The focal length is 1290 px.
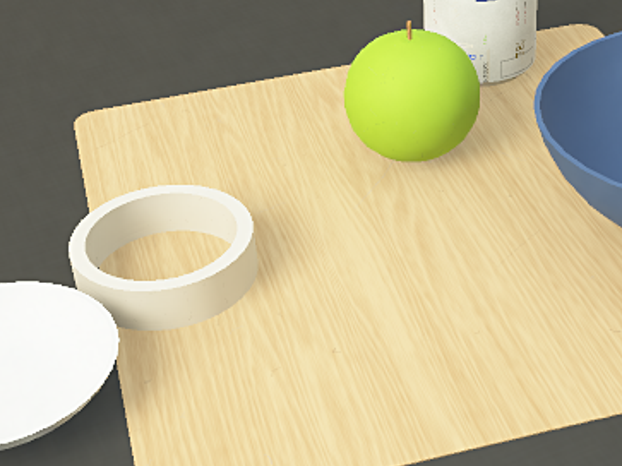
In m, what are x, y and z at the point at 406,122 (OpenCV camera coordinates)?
(0.051, -0.059, 0.685)

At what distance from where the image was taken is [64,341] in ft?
1.995

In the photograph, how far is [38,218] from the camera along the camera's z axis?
71.1 cm

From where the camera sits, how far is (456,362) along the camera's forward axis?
58.4 centimetres

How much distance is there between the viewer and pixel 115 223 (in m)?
0.672

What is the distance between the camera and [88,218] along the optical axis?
0.662 meters

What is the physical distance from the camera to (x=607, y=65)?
70.5cm

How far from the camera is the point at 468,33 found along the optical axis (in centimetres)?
76.6

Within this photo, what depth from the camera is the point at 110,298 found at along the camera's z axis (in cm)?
61.6

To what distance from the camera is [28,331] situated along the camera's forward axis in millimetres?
617
